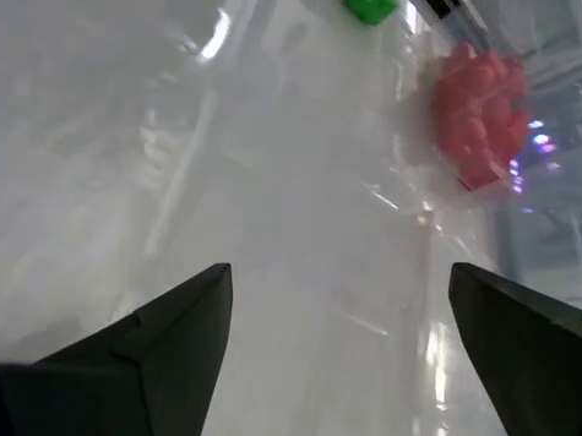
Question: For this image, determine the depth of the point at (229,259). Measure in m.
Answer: 0.205

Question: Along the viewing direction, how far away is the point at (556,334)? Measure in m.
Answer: 0.066

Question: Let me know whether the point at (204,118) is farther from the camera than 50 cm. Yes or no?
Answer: no

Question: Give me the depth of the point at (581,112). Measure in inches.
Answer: 11.1

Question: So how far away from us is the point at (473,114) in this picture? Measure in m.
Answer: 0.383

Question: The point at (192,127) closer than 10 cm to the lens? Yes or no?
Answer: no

